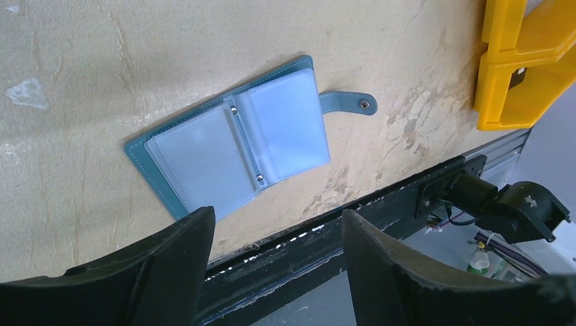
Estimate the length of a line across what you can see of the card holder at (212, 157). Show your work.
True size ≈ 18.4 cm
Edge pixels: (154, 190), (348, 92)
Size in pixels = √((348 - 154)² + (190 - 92)²) = 217 px
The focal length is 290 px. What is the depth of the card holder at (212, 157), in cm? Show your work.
Distance = focal length · true size / size in pixels = 290 · 18.4 / 217 = 24.6 cm
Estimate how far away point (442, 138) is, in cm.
44.8
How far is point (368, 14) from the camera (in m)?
0.262
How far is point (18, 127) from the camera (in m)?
0.160
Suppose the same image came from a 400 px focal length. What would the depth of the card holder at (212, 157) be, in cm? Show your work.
Distance = focal length · true size / size in pixels = 400 · 18.4 / 217 = 33.9 cm
